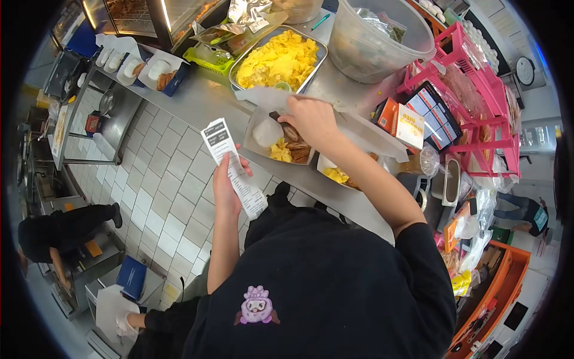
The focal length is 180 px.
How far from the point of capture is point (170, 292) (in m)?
1.17

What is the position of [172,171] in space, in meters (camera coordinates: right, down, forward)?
(-0.923, -0.062, 1.243)

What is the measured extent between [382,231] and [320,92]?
1.615 feet

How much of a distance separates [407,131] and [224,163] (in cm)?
47.8

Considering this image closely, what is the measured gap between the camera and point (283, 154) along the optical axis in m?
0.47

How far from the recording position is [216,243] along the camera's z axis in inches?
12.86

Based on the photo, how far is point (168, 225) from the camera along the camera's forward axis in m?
1.26

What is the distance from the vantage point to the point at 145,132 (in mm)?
1156

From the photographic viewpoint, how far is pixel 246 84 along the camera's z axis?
0.47m

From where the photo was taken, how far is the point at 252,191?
390mm

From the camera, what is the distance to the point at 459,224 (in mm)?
443

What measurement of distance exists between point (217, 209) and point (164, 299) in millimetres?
1698

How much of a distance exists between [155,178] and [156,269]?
82.8 centimetres

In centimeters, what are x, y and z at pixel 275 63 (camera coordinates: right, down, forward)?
(-3.9, -32.2, 43.9)

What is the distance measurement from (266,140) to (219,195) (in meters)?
0.21

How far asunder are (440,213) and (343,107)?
1.891ft

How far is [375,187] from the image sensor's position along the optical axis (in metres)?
0.30

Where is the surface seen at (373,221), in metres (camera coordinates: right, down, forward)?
(0.275, 0.136, 0.547)
